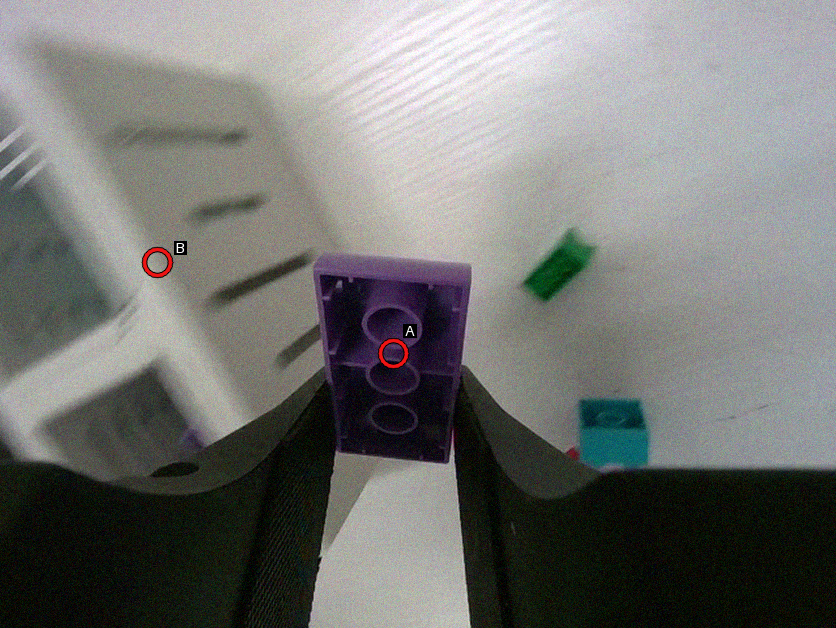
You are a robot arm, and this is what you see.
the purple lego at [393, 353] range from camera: 4.7 inches.
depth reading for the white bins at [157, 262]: 6.4 inches.
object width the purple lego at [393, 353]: 1.3 inches.
